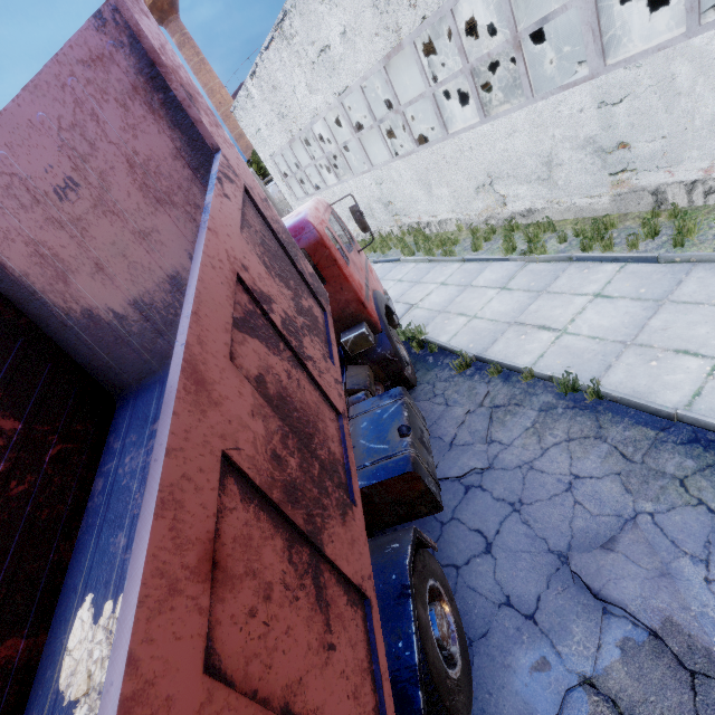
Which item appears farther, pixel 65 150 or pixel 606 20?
pixel 606 20

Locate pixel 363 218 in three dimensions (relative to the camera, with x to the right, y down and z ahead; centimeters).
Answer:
(11, -239, 614)

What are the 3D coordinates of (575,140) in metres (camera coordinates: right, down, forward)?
(4.57, -4.54, 7.47)

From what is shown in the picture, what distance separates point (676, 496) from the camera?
3576 mm

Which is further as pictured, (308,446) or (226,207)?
(226,207)

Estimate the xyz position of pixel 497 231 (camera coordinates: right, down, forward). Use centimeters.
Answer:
(403, -361, 1028)

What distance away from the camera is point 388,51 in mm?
9352

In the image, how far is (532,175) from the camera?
8.71 metres

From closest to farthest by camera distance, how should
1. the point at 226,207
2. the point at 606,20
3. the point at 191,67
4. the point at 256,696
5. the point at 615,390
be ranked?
the point at 256,696 → the point at 226,207 → the point at 615,390 → the point at 606,20 → the point at 191,67

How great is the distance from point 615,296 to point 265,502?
6.74 m

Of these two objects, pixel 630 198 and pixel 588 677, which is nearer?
pixel 588 677

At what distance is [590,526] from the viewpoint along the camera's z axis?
12.4 feet

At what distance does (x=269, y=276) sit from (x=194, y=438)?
1484 mm

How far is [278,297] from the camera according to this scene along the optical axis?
253 centimetres

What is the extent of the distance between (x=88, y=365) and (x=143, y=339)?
2.82ft

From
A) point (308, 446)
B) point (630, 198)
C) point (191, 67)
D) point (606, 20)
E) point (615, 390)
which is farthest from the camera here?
point (191, 67)

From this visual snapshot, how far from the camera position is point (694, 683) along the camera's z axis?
2695 mm

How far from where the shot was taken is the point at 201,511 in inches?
48.9

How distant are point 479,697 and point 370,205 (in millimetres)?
14918

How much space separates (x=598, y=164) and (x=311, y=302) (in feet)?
25.6

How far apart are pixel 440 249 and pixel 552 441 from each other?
26.8ft

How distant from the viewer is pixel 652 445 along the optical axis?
13.3 feet

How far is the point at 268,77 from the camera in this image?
14.1m
